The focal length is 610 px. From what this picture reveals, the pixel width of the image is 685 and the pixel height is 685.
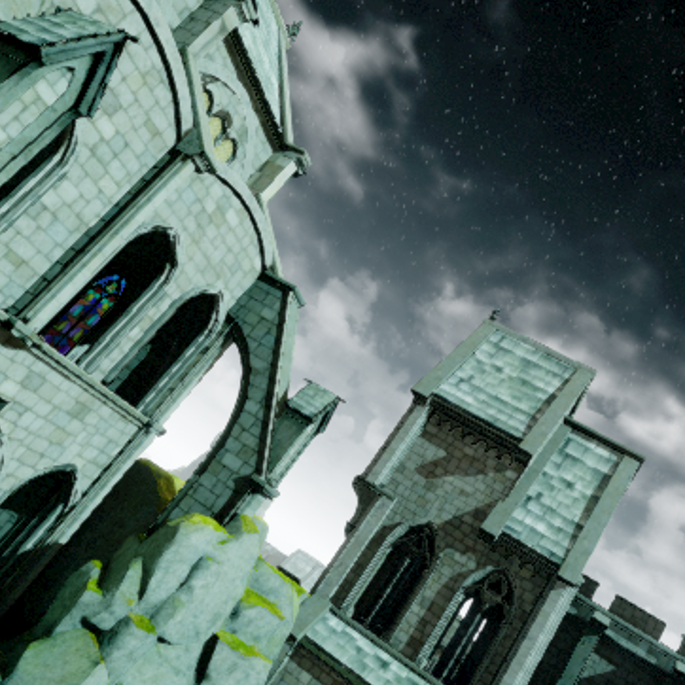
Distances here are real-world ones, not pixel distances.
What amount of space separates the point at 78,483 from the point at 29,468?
5.99 feet

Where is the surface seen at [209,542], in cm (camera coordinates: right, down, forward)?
(-349, 551, 1670)

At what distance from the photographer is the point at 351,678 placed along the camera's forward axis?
1872 centimetres

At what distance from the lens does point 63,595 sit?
1622 cm

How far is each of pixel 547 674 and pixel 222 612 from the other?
41.0 feet

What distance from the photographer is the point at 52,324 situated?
23900mm

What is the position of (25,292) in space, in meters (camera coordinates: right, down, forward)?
(-7.23, -1.01, 15.86)

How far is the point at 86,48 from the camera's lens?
9.45 meters

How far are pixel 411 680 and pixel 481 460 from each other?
8084 mm

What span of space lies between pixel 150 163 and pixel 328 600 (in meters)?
14.7

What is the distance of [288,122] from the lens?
2614cm

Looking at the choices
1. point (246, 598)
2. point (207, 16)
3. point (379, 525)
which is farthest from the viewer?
point (379, 525)

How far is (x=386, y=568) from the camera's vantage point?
2389 cm

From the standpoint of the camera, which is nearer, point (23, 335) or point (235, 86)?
point (23, 335)

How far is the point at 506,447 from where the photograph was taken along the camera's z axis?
866 inches

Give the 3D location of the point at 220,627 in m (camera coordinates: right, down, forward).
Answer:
(-3.31, 8.04, 16.88)

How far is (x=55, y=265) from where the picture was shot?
16.1 metres

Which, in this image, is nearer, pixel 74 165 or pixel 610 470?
pixel 74 165

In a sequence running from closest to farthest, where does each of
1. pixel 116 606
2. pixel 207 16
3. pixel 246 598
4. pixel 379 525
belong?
1. pixel 116 606
2. pixel 246 598
3. pixel 207 16
4. pixel 379 525

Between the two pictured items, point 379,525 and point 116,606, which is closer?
point 116,606

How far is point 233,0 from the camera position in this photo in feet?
66.1

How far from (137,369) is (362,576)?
34.3 feet

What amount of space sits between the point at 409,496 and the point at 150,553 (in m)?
9.63
